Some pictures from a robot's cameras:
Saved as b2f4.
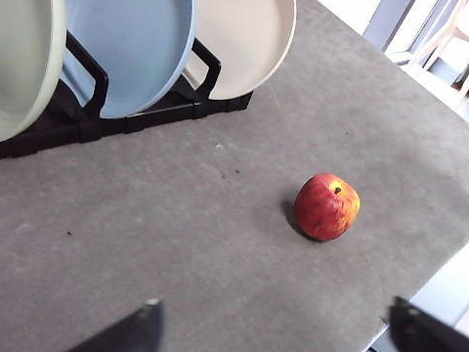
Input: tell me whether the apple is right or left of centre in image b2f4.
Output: right
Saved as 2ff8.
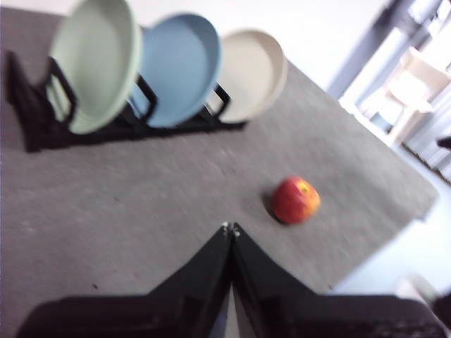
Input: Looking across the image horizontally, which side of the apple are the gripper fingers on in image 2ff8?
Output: left
